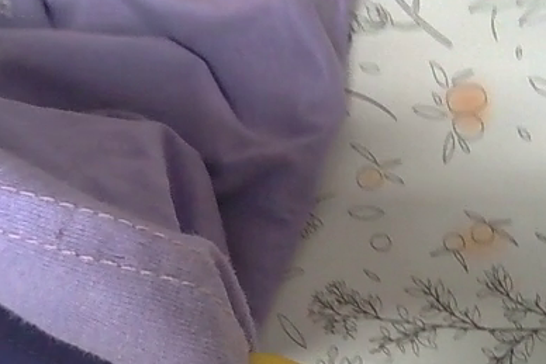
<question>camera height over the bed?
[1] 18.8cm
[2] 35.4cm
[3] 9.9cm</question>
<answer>[1]</answer>
